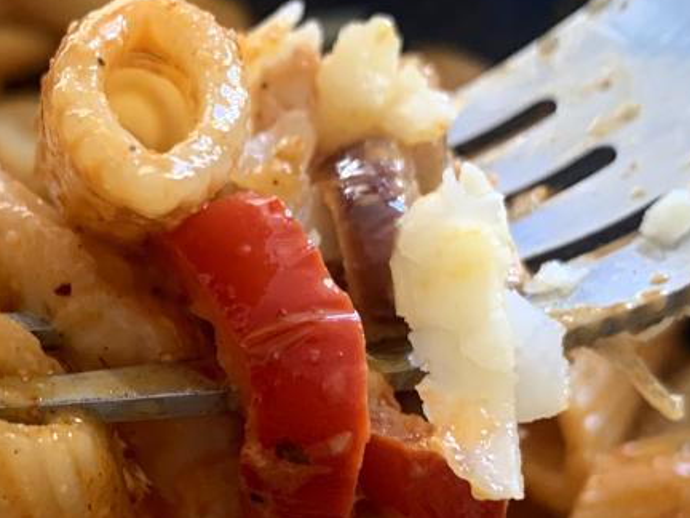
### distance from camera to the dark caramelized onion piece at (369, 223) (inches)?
The depth of the dark caramelized onion piece at (369, 223) is 5.7 in.

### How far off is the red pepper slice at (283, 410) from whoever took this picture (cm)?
Measured from the camera, the red pepper slice at (283, 410) is 13.6 cm away.

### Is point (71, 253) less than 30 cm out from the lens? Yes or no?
yes

